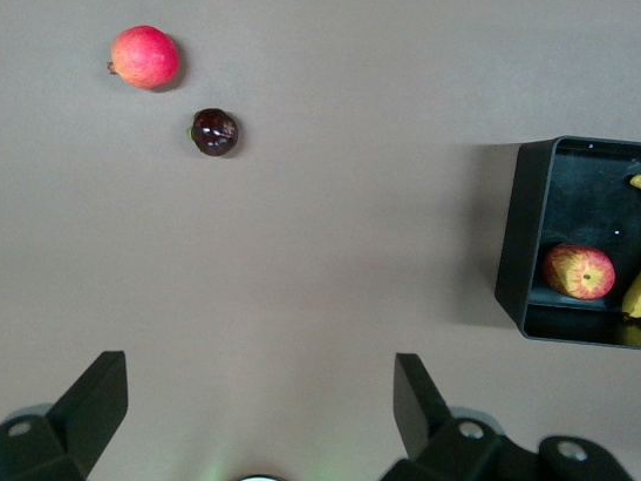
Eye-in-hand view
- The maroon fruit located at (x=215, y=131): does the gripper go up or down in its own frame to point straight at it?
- You'd move up.
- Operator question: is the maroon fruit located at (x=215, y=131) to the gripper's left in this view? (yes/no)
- yes
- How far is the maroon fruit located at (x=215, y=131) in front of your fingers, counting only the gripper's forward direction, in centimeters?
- 41.5 cm along the approach axis.
